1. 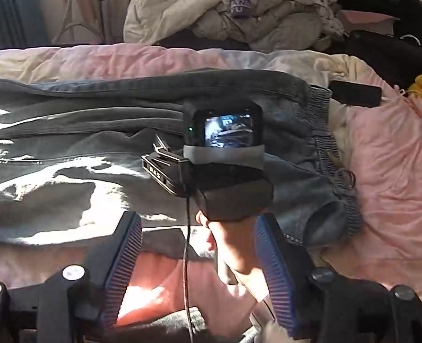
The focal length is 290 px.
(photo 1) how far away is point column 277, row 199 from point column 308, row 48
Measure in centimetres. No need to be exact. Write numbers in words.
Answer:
ninety-two centimetres
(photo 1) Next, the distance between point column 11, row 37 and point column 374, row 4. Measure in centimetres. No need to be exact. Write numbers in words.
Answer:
two hundred thirty-two centimetres
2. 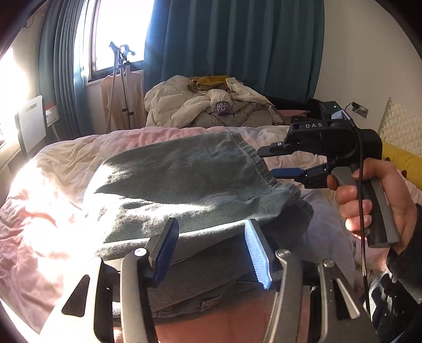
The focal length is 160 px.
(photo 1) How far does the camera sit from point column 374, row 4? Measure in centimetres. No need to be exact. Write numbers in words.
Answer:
one hundred thirty-one centimetres
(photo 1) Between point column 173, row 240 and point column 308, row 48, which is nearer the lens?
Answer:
point column 173, row 240
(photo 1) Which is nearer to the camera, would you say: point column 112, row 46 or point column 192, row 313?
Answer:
point column 192, row 313
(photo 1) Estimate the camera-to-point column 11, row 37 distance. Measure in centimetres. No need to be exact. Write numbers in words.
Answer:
one hundred forty-two centimetres
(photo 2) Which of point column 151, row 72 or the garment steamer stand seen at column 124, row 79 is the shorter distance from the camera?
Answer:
the garment steamer stand seen at column 124, row 79
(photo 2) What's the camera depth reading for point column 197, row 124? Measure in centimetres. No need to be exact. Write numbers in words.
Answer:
ninety-three centimetres
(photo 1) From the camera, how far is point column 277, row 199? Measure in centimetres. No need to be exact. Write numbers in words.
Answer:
forty-five centimetres
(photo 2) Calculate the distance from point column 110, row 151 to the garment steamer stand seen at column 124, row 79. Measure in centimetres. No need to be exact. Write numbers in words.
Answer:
ninety-two centimetres
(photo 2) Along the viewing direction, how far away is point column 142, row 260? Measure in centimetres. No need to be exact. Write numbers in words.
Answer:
seven centimetres
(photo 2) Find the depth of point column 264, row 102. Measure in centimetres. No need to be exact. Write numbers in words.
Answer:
ninety-six centimetres
